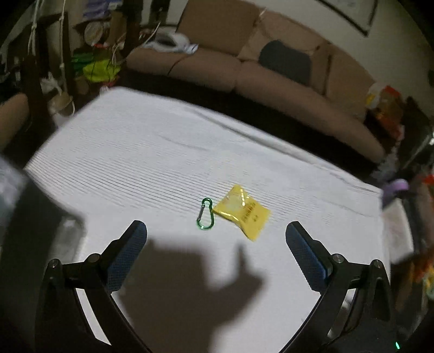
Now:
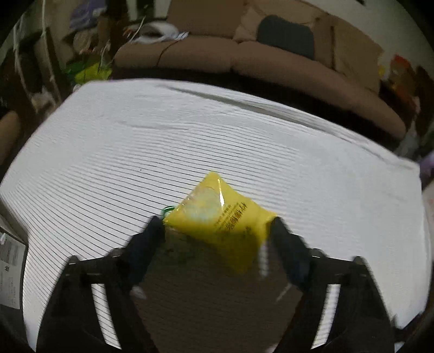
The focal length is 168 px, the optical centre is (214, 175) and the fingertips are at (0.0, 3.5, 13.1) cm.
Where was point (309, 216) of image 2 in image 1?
[288, 214]
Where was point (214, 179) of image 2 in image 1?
[238, 188]
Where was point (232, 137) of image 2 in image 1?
[244, 161]
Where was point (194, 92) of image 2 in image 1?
[216, 122]
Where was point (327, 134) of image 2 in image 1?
[306, 163]
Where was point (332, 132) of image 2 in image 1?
[310, 162]
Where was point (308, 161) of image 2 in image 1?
[292, 181]
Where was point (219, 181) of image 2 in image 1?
[241, 190]
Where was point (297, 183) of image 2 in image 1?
[283, 194]
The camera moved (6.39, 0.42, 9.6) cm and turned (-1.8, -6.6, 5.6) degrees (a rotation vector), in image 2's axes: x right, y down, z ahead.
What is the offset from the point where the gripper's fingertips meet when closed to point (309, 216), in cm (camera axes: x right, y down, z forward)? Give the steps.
Same point in image 1: (288, 214)
Lens distortion: large, but it mostly cancels out here
Without the rotation = (288, 214) rotated by (1.8, 6.6, -5.6) degrees = (315, 202)
Parallax in y = 202 − 216 = -14 px
Pixels from centre = 202 − 175 = 27 px
Depth = (focal length × move down − pixels from centre × move ahead) / parallax = (168 × 0.42 − 27 × 9.6) / (-14) = (70.56 − 259.2) / (-14) = -188.64 / (-14) = 13.5 cm
Right of the camera ≈ 8.8 cm
Down from the camera ≈ 3.8 cm
From the fingertips = (right, down, depth) − fingertips = (8.8, 3.8, 13.5) − (0.0, 3.5, 13.1) = (8.8, 0.3, 0.4) cm
Is that point where the fingertips would close? no
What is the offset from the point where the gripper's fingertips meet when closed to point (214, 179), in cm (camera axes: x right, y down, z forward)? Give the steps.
Same point in image 1: (238, 188)
Lens distortion: small
Without the rotation = (238, 188) rotated by (1.8, 6.6, -5.6) degrees = (259, 180)
Parallax in x = 259 − 214 = 45 px
Pixels from centre = 259 − 214 = 45 px
Depth = (focal length × move right − pixels from centre × move ahead) / parallax = (168 × 6.39 − 45 × 9.6) / 45 = (1073.52 − 432) / 45 = 641.52 / 45 = 14.3 cm
Right of the camera = (x − centre x) × depth / focal length = (214 − 214) × 14.3 / 168 = 0.0 cm
Down from the camera = (y − centre y) × depth / focal length = (179 − 175) × 14.3 / 168 = 0.3 cm
From the fingertips = (right, down, depth) − fingertips = (0.0, 0.3, 14.3) − (0.0, 3.5, 13.1) = (0.0, -3.2, 1.2) cm
Is that point where the fingertips would close? no
